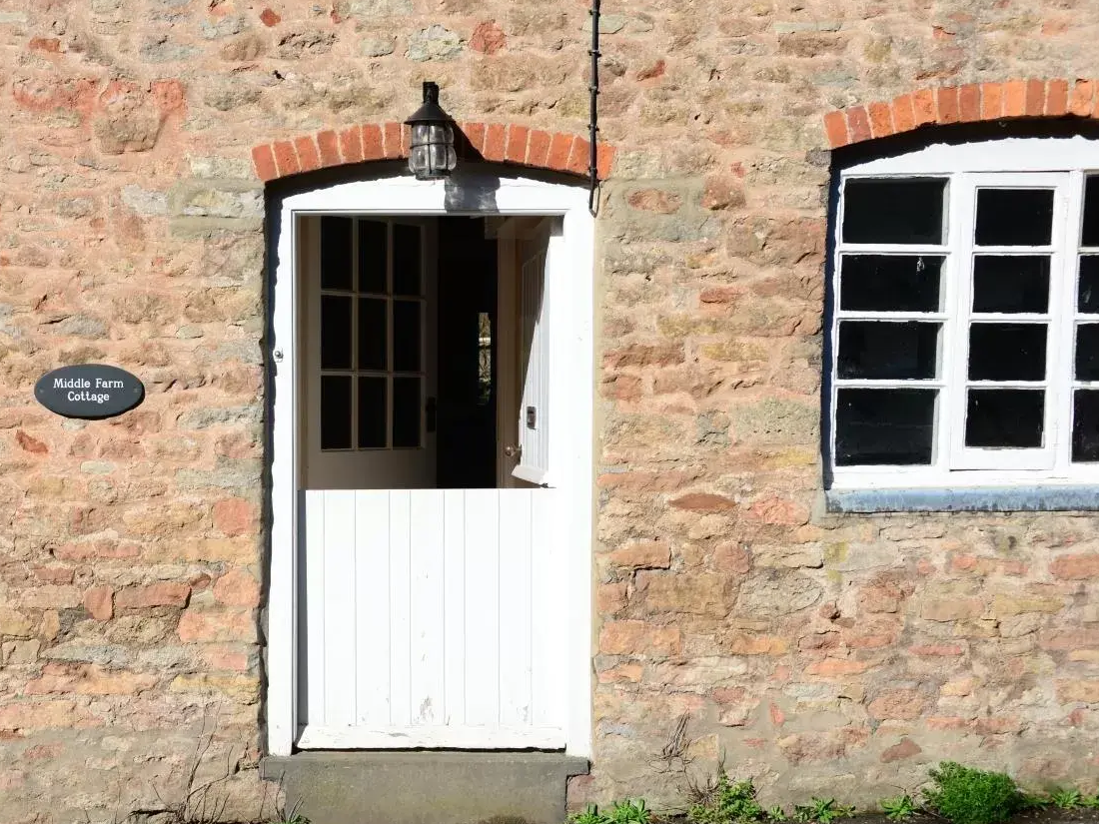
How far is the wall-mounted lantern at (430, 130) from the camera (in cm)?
462.9
